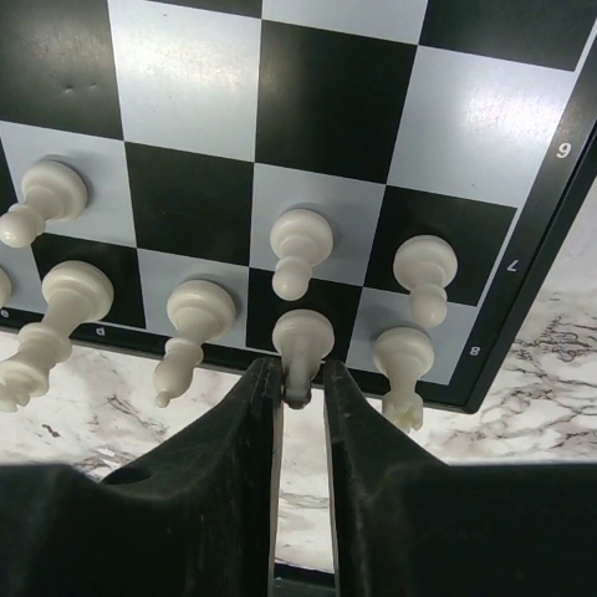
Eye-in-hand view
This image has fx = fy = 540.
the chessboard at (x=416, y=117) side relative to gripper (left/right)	Right.
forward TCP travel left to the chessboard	2.4 cm.
